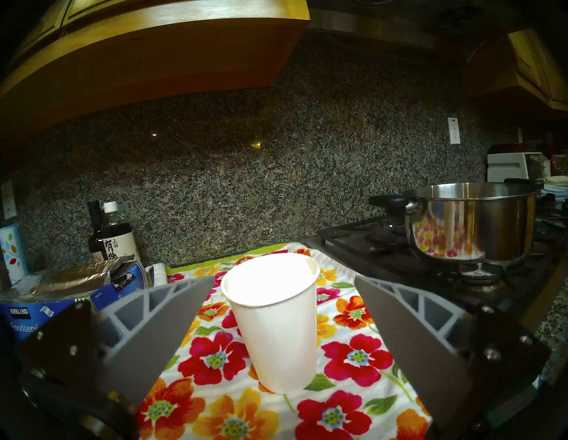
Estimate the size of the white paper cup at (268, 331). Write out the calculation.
Real size: about 12.2 cm
Opposite edges: (266, 387), (271, 254)
Apparent size = sqrt((271 - 266)^2 + (387 - 254)^2) = 133 px
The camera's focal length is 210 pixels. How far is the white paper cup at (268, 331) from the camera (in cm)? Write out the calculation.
Distance = focal length * real size / apparent size = 210 * 12.2 / 133 = 19.3 cm
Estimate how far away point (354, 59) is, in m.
0.63
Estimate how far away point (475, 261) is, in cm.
23.4
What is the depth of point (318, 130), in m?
0.64
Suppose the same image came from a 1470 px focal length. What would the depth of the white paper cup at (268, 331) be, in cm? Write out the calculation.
Distance = focal length * real size / apparent size = 1470 * 12.2 / 133 = 134.8 cm
